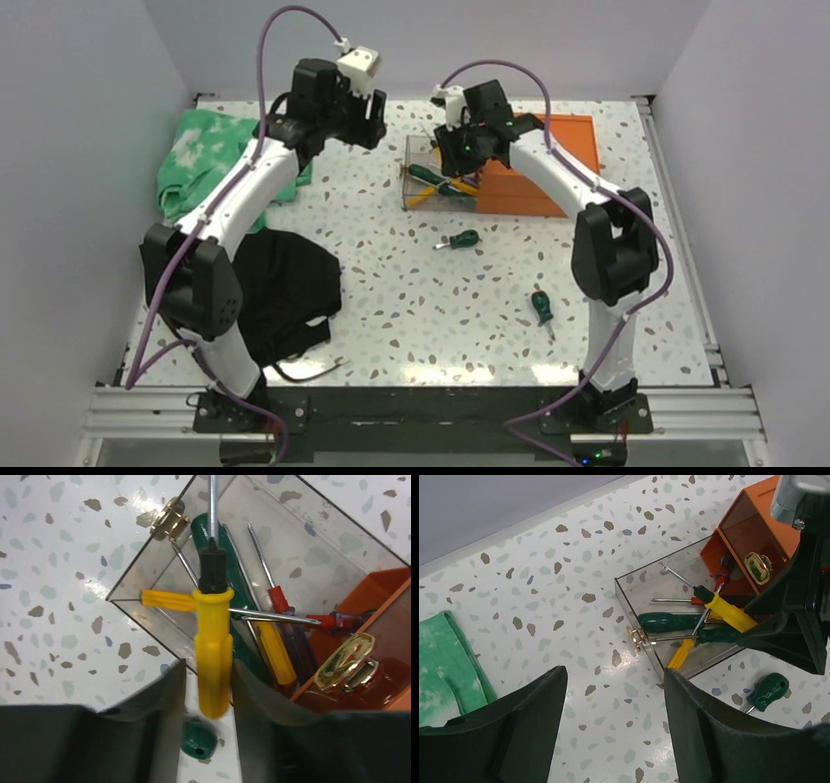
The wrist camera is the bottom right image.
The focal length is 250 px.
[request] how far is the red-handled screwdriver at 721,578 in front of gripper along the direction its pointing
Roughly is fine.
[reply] 228 mm
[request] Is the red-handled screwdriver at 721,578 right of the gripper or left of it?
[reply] right
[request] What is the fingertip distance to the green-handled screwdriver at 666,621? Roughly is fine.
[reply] 219 mm
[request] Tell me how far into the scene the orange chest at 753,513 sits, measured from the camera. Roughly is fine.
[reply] 274 mm
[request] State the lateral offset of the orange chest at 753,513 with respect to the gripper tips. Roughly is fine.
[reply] 147 mm right
